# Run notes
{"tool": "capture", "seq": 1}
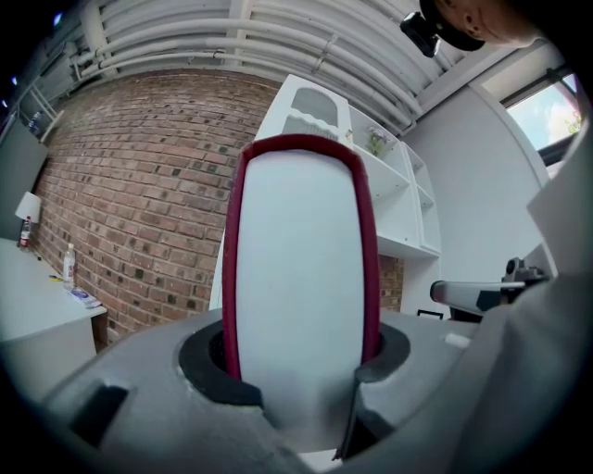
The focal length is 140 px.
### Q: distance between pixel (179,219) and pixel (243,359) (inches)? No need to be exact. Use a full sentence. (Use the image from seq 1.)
Taking depth into account, pixel (179,219) and pixel (243,359) are 26 inches apart.

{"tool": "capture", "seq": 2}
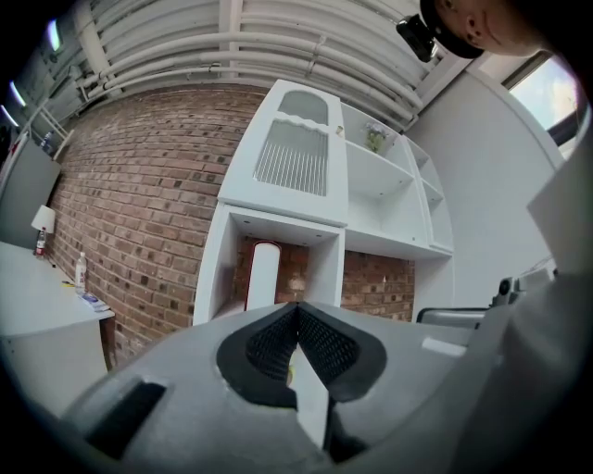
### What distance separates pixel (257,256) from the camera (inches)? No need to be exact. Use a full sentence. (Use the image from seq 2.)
By my estimate, pixel (257,256) is 9 inches from the camera.

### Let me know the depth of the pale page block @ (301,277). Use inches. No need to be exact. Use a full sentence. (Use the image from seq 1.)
The range from the camera to the pale page block @ (301,277) is 2 inches.

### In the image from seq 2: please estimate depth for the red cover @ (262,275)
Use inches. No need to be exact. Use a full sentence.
The camera's distance to the red cover @ (262,275) comes out to 9 inches.

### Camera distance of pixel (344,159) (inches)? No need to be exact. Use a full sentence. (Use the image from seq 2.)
The camera sees pixel (344,159) at a depth of 15 inches.

